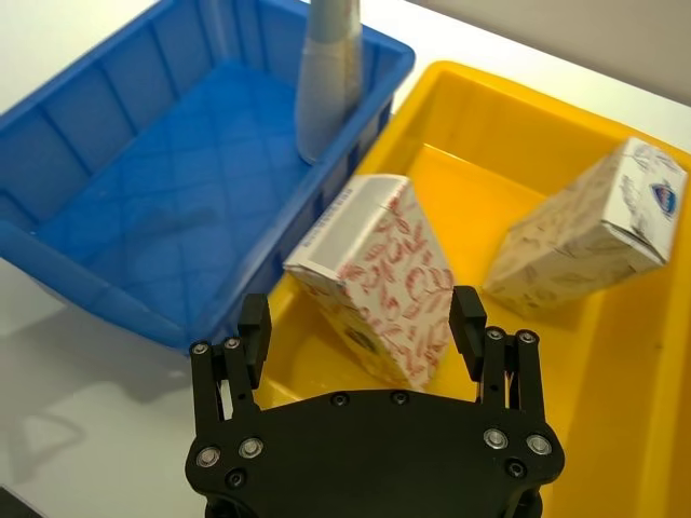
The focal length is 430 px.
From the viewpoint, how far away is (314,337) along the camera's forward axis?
25.9cm

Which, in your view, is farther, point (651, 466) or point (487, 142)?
point (487, 142)

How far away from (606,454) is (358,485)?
165mm

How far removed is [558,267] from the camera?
0.215 m

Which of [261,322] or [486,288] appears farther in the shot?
[486,288]

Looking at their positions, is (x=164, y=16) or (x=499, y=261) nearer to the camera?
(x=499, y=261)

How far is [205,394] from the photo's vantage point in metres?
0.135

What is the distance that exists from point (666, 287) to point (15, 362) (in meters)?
0.360

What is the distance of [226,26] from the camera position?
0.349 meters

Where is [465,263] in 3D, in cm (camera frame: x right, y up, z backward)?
(8.1, -0.4, -29.2)

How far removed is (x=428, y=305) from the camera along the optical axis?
0.218m

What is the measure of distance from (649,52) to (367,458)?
1.485ft

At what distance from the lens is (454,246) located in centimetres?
29.8

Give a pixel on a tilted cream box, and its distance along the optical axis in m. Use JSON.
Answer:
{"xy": [379, 280], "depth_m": 0.188}

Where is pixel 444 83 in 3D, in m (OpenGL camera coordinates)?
(0.066, 0.120, -0.290)

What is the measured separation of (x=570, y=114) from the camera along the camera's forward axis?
26.9 centimetres

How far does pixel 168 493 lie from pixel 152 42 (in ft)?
0.965

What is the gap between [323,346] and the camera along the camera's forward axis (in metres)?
0.257
